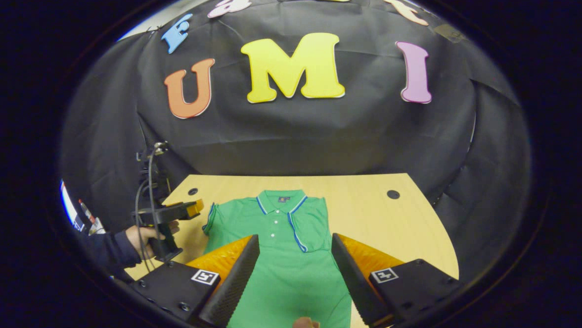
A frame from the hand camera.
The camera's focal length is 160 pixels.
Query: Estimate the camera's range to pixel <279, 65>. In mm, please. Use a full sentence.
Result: Pixel <279, 65> has a depth from the camera of 471mm.
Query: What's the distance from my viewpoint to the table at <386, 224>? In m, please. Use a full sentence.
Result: The depth of the table at <386, 224> is 0.389m.
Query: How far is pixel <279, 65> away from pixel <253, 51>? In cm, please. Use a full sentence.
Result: As the crow flies, pixel <279, 65> to pixel <253, 51> is 13.5cm.
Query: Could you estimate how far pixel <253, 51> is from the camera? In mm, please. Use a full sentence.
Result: The camera sees pixel <253, 51> at a depth of 451mm.
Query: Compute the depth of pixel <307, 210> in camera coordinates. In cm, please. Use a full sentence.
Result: Measured from the camera, pixel <307, 210> is 49.5cm away.
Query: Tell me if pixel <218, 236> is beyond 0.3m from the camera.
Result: Yes.
